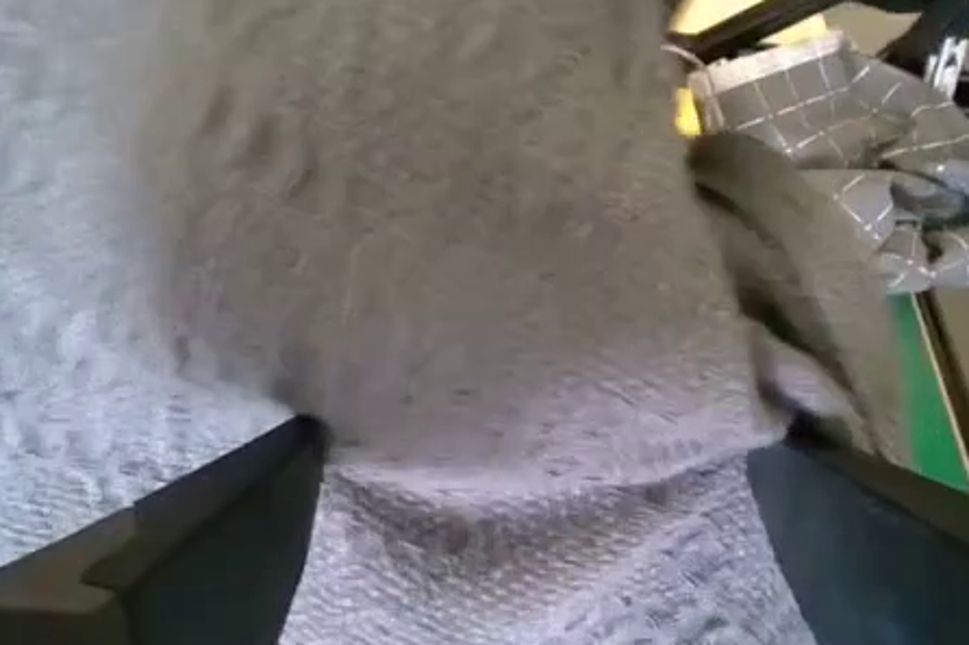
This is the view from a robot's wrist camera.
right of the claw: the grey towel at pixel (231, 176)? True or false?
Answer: false
